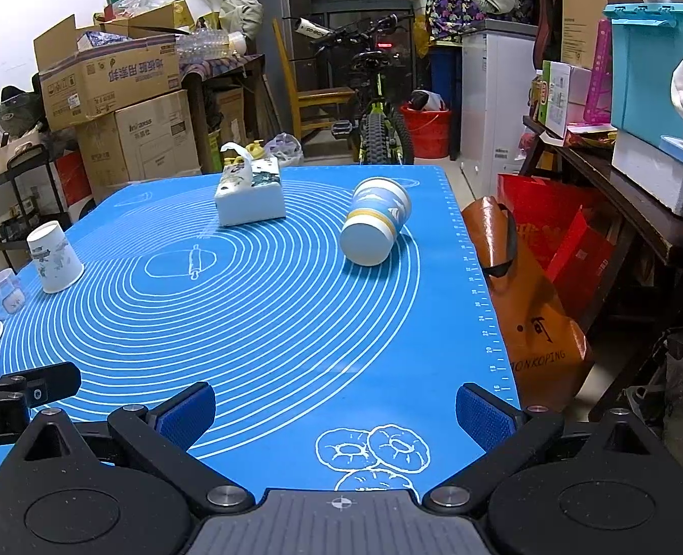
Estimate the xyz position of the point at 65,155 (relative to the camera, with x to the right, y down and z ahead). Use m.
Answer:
(-0.982, -0.452, 1.034)

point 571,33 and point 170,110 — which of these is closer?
point 571,33

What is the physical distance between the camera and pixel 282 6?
1.96m

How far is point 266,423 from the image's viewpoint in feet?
0.76

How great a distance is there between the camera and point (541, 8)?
2.883 feet

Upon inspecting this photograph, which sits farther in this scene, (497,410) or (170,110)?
(170,110)

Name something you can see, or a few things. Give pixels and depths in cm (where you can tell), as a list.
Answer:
- orange bag (525, 308): 61.8 cm
- white tissue box (250, 196): 46.7 cm
- small clear cup (7, 293)
- white printed cup (55, 257): 37.3 cm

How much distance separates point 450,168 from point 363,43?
2.945ft

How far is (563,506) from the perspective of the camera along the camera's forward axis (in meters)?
0.04

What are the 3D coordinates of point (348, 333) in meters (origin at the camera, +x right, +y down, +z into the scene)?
(0.006, 0.044, 0.299)

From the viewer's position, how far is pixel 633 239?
501 mm

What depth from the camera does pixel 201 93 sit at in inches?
51.90

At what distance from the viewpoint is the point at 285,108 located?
209.6cm

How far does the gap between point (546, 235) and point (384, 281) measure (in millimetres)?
832

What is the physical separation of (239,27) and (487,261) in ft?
5.81

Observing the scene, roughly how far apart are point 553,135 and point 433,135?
1.28 m

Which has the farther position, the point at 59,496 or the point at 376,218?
the point at 376,218

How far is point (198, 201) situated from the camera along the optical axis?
0.58 m
